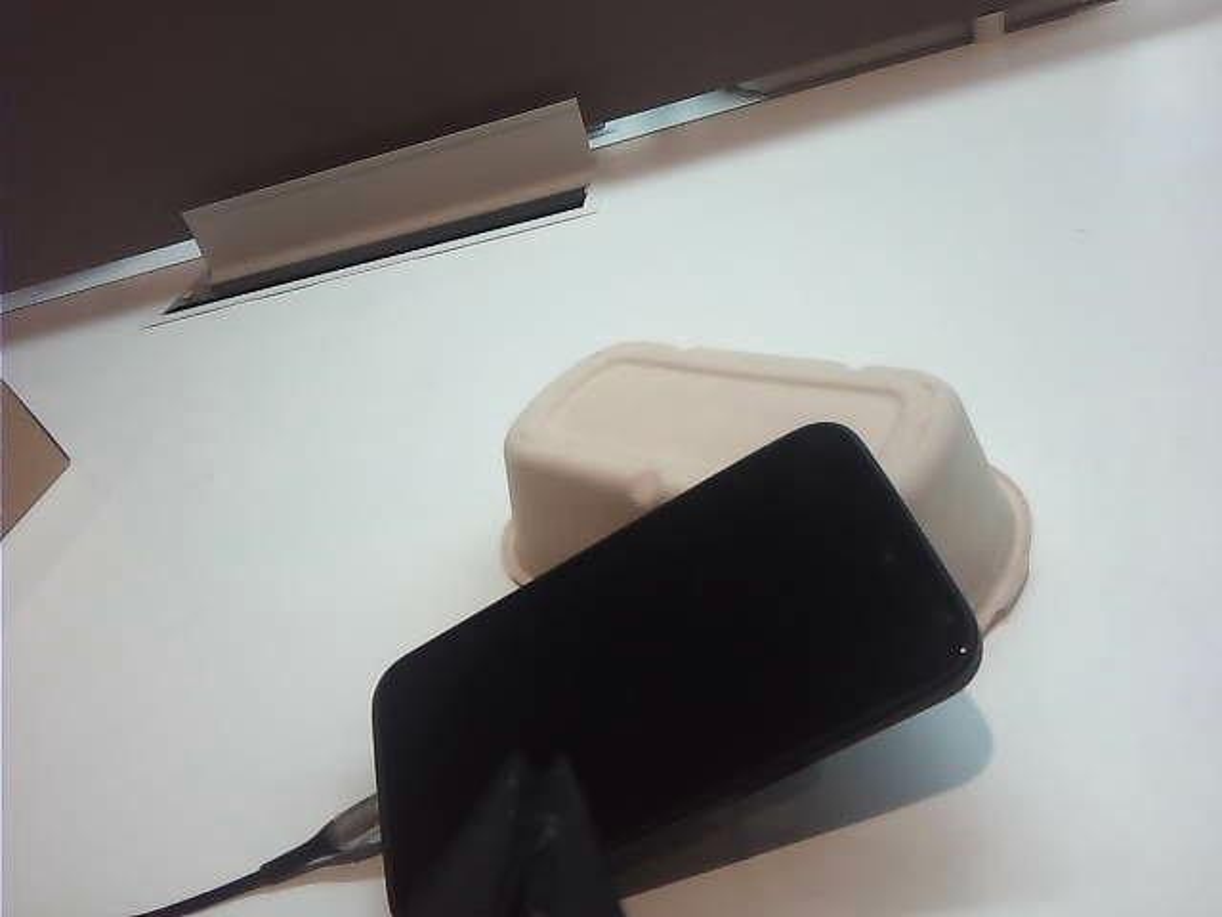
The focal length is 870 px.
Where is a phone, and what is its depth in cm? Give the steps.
Pixel: (774, 616)
Edges: (381, 809), (922, 538)
Span in pixels = sqrt((922 - 381)**2 + (809 - 538)**2) = 605 px
Real span ~ 15.9 cm
Distance from the camera = focal length * real span / span in pixels = 870 * 15.9 / 605 = 22.9 cm
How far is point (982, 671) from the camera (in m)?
0.24
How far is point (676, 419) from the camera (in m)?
0.29
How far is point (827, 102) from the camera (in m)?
0.68
